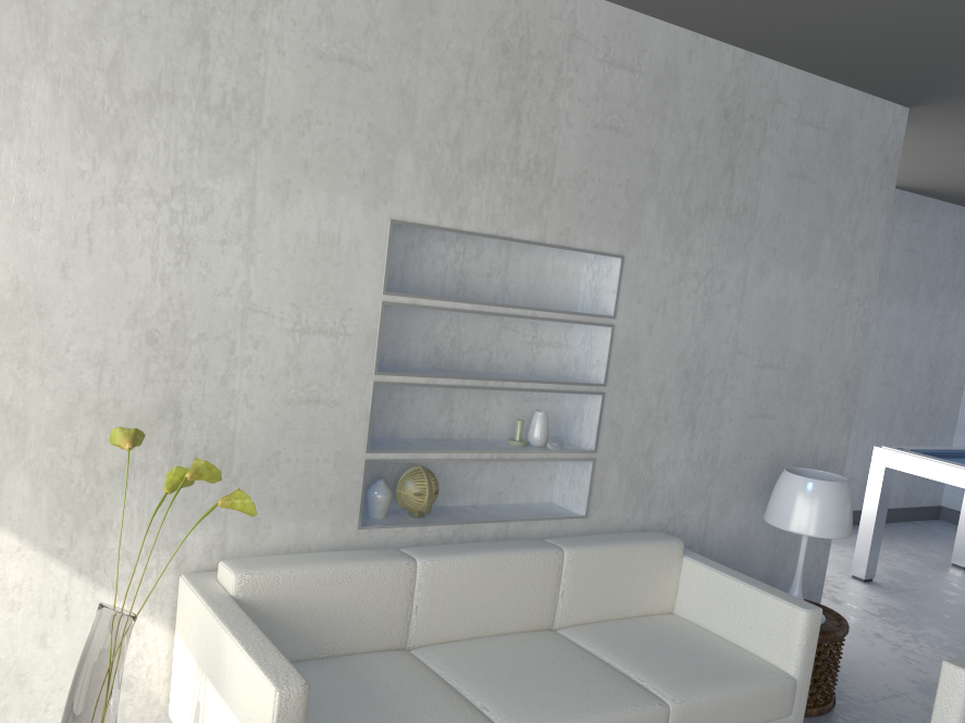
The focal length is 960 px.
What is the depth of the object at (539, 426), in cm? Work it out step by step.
Opposite edges: (538, 410), (538, 447)
Actual span ≈ 13.7 cm
Span in pixels = 447 − 410 = 37 px
Depth = focal length × actual span ÷ span in pixels = 960 × 13.7 ÷ 37 = 355.5 cm
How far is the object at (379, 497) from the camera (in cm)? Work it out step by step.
Opposite edges: (380, 478), (380, 520)
Actual span ≈ 13.9 cm
Span in pixels = 520 − 478 = 42 px
Depth = focal length × actual span ÷ span in pixels = 960 × 13.9 ÷ 42 = 317.7 cm
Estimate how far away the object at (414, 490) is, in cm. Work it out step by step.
Opposite edges: (417, 465), (417, 517)
Actual span ≈ 17.9 cm
Span in pixels = 517 − 465 = 52 px
Depth = focal length × actual span ÷ span in pixels = 960 × 17.9 ÷ 52 = 330.5 cm
